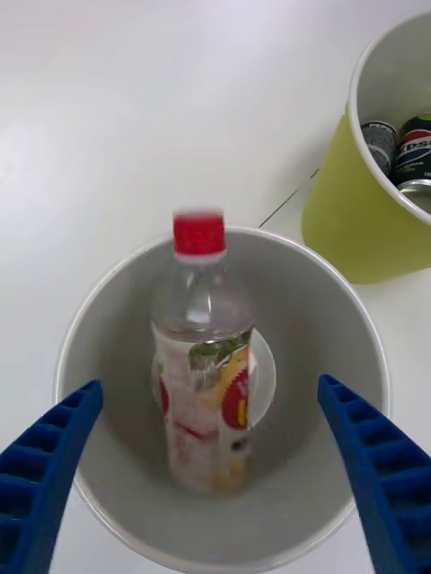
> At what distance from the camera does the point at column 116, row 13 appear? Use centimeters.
54.7 centimeters
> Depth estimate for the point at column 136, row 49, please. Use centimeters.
53.2 centimeters
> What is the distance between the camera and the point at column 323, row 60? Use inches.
21.1 inches
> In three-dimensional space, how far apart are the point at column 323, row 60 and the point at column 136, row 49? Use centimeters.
28.7 centimeters
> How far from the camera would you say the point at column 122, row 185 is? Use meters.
0.480 meters
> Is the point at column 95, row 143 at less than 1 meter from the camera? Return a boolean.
true
